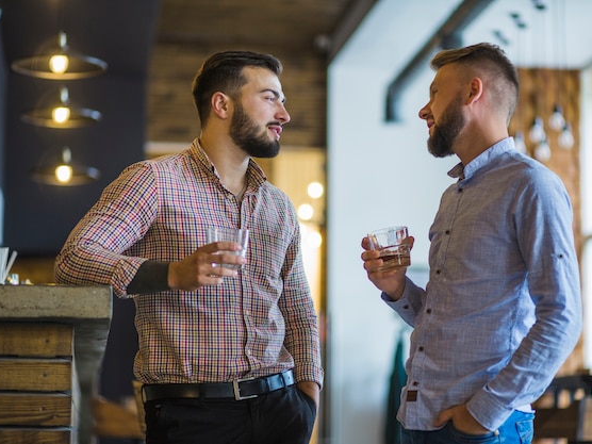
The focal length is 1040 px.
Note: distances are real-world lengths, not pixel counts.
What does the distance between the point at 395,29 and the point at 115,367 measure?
13.7ft

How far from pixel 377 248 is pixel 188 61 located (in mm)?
8929

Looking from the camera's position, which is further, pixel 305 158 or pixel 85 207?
pixel 305 158

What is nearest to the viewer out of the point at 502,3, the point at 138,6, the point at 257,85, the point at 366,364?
the point at 257,85

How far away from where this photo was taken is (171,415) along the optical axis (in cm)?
248

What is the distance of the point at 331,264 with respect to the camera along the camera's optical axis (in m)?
11.1

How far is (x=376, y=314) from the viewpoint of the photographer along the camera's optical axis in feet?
36.2

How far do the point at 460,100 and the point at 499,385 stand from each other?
70 centimetres

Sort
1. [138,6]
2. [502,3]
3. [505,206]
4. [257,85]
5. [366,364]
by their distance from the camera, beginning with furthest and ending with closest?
[366,364], [502,3], [138,6], [257,85], [505,206]

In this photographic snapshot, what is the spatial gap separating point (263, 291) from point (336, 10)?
813 cm

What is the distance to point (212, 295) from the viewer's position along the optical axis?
258 centimetres

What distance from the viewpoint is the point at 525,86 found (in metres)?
11.3

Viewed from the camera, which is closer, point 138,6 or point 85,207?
point 138,6

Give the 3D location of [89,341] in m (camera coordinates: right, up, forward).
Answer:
(-0.57, -0.33, 2.89)

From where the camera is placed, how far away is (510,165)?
2348mm

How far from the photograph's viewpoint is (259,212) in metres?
2.76

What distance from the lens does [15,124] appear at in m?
9.15

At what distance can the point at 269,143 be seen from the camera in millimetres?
2803

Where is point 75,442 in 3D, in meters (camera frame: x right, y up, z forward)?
(-0.55, -0.55, 2.61)

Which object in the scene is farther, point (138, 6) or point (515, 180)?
point (138, 6)

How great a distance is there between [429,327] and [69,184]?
709 cm

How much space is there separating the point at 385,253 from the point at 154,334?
60cm

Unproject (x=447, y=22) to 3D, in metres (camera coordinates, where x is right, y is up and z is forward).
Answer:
(1.23, 1.62, 8.46)
